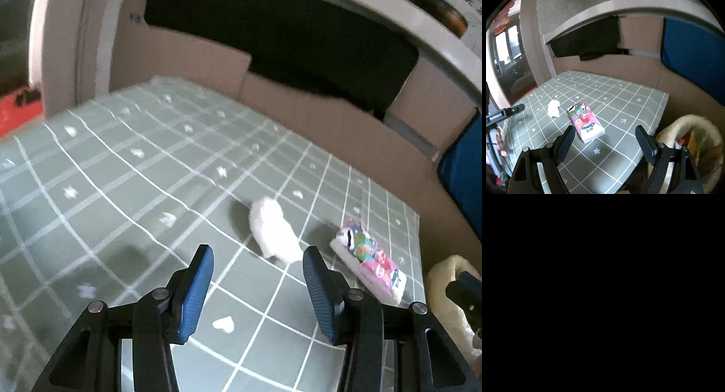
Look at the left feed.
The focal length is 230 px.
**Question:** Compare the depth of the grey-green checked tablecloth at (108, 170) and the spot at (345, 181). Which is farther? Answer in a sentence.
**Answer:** Of the pair the grey-green checked tablecloth at (108, 170) and the spot at (345, 181), the one farther out is the spot at (345, 181).

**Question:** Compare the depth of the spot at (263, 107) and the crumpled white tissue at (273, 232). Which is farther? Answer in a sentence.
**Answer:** Of the pair the spot at (263, 107) and the crumpled white tissue at (273, 232), the one farther out is the spot at (263, 107).

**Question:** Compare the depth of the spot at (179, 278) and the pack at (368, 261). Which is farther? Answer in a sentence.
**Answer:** Of the pair the spot at (179, 278) and the pack at (368, 261), the one farther out is the pack at (368, 261).

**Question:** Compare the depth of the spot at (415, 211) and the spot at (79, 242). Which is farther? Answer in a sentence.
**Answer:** Of the pair the spot at (415, 211) and the spot at (79, 242), the one farther out is the spot at (415, 211).

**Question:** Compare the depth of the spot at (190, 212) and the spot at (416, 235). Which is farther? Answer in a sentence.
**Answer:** Of the pair the spot at (190, 212) and the spot at (416, 235), the one farther out is the spot at (416, 235).

